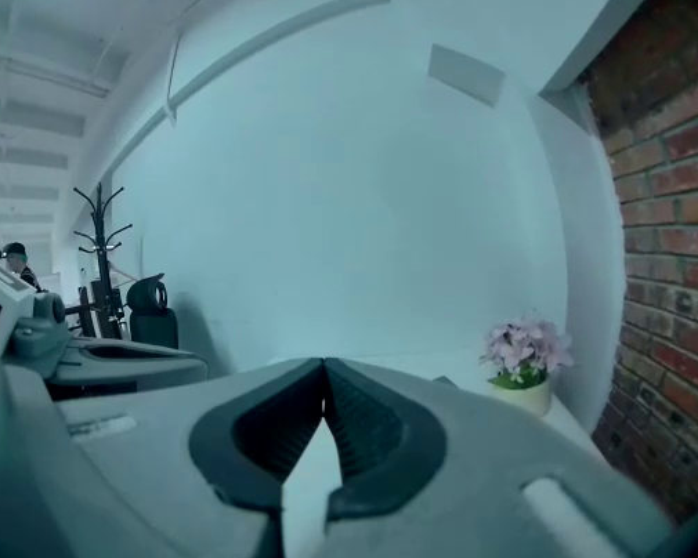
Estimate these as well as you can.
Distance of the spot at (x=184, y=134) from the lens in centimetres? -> 76.5 cm.
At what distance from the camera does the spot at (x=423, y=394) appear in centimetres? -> 7.9 cm.
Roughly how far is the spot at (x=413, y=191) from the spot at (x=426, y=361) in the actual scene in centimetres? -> 51.4 cm.
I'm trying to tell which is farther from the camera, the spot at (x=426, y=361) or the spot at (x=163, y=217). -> The spot at (x=163, y=217).
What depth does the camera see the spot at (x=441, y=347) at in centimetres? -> 64.3 cm.
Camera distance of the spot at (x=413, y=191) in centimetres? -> 59.4 cm.
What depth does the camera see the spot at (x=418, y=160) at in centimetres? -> 57.6 cm.
